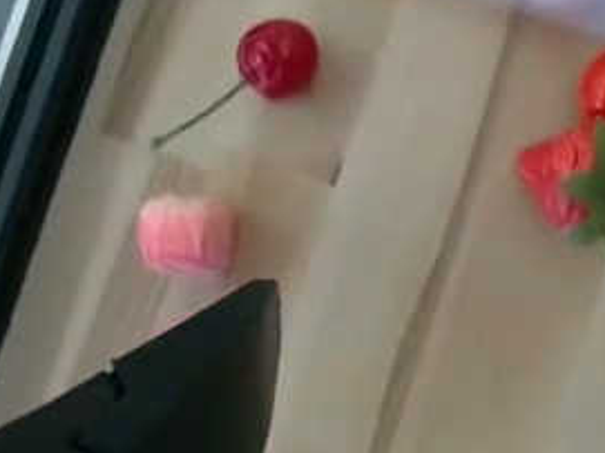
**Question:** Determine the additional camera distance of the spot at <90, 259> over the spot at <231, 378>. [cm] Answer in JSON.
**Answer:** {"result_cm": 17.1}

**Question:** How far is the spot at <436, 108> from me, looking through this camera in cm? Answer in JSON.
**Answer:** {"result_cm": 22.0}

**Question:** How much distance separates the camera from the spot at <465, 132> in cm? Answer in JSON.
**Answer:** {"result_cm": 21.7}

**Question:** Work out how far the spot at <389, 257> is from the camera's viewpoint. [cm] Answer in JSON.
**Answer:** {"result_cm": 22.4}

